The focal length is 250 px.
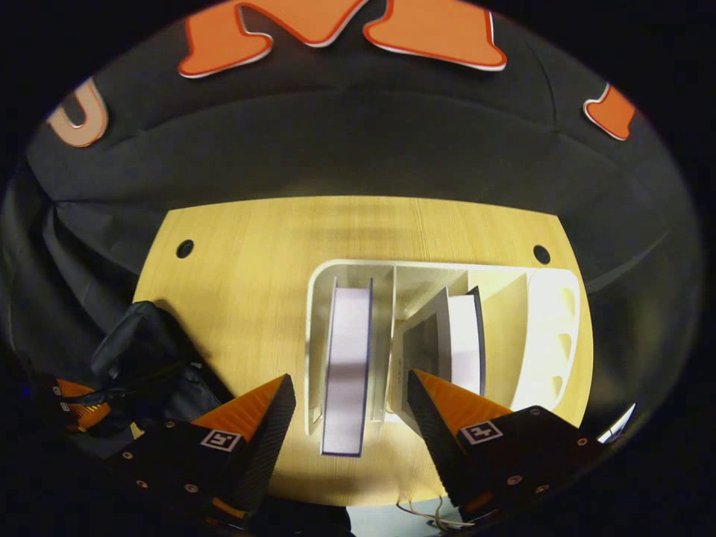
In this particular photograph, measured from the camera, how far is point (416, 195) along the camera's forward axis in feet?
1.629

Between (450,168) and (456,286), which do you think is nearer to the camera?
(456,286)

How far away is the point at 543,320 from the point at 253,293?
0.470 m

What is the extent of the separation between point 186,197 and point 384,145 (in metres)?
0.481

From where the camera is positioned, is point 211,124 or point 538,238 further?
point 538,238

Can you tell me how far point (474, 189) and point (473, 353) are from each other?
0.419 m

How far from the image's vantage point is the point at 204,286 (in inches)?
16.93

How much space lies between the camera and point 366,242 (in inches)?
18.36

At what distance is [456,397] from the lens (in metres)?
0.099

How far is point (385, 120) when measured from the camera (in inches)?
10.52

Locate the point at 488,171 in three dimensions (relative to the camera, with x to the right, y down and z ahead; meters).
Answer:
(0.243, -0.203, 0.360)

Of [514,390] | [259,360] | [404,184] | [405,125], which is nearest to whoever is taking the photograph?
[514,390]

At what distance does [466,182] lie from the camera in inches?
16.31

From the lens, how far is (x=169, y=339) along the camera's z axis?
309 millimetres

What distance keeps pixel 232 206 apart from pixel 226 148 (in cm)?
23.9

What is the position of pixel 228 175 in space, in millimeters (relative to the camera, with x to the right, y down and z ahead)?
(-256, -215, 396)

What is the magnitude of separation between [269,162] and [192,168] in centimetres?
16.5

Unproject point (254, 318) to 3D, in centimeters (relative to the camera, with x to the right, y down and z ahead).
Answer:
(-18.8, 10.3, 40.1)

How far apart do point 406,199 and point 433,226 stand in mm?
95

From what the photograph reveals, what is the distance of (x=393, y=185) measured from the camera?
457mm

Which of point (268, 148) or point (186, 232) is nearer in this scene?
point (268, 148)

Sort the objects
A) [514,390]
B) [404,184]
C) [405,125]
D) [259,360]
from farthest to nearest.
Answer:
[404,184] → [259,360] → [405,125] → [514,390]

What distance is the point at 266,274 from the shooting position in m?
0.439
